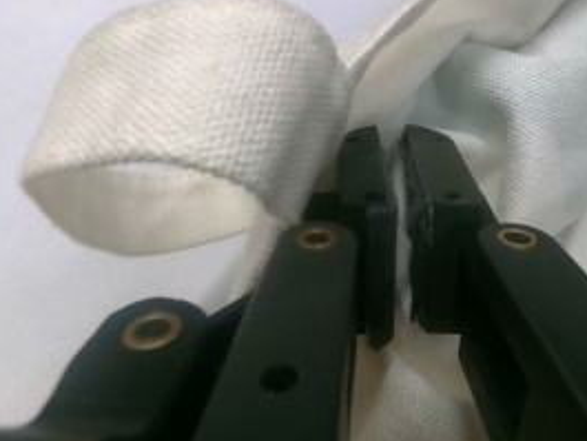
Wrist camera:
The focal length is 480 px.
The real-world distance between the surface at (386,286) and the woven strap @ (187,114) is approximately 4.6 cm.
The real-world distance between the surface at (85,213) and the surface at (519,364) is approximately 9.4 cm.
The real-world distance between the surface at (238,114) and the surface at (342,36) is approximately 18.0 cm.
The real-world distance between the surface at (58,151) and the surface at (251,138) is approximately 3.1 cm.
Measured from the camera, the woven strap @ (187,114) is 8.0 cm away.
From where the picture was taken, the surface at (342,36) is about 24.1 cm away.
Of the two, the surface at (251,138) and the surface at (85,213), the one nearest the camera is the surface at (251,138).
The surface at (386,286) lies at roughly 8.8 cm from the camera.
